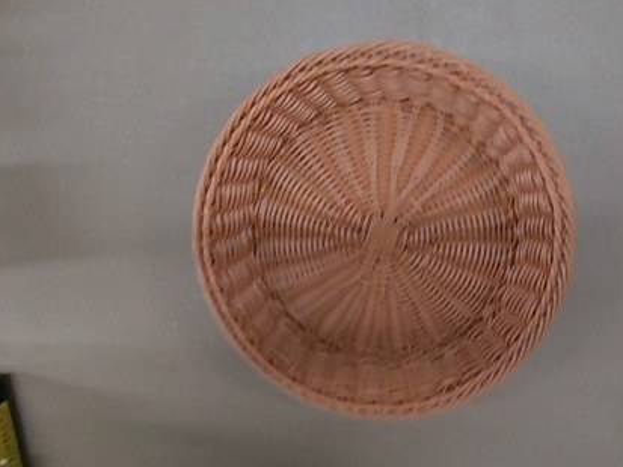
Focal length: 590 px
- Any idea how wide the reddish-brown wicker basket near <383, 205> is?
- It's about 28.9 cm across.
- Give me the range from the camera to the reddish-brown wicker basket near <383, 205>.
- 48.0 cm or so.
